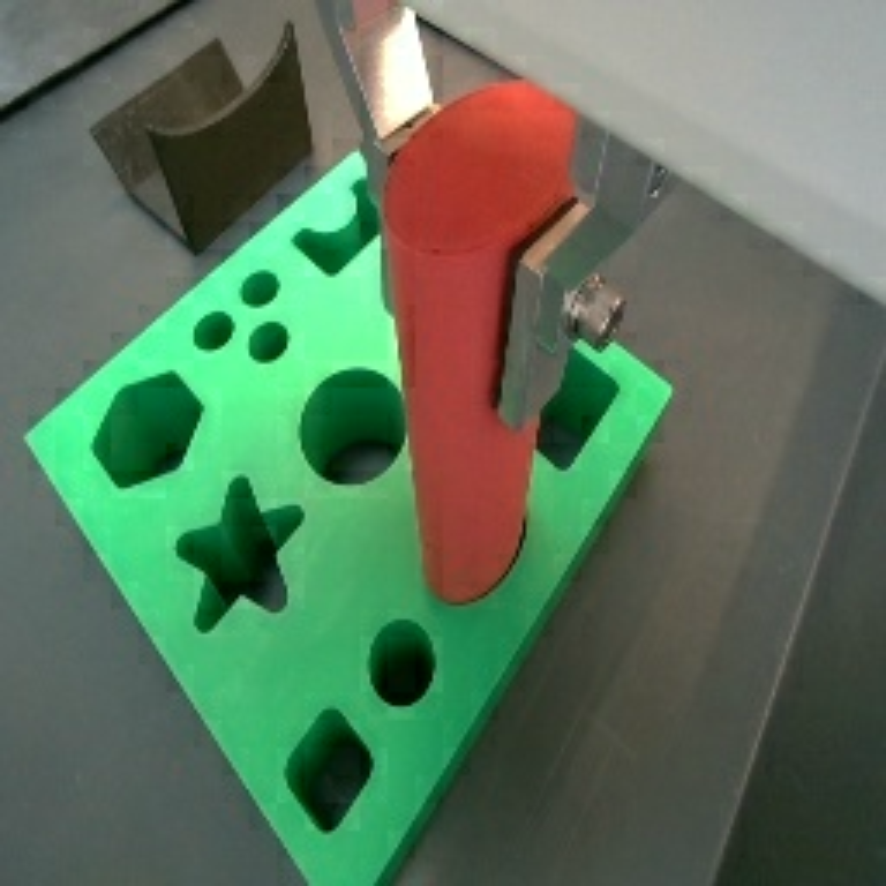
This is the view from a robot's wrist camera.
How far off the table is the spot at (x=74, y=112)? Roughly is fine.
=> 0 centimeters
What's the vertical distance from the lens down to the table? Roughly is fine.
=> 27 centimeters
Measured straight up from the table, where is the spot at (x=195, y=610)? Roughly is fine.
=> 5 centimeters
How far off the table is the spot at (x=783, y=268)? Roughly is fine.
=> 0 centimeters
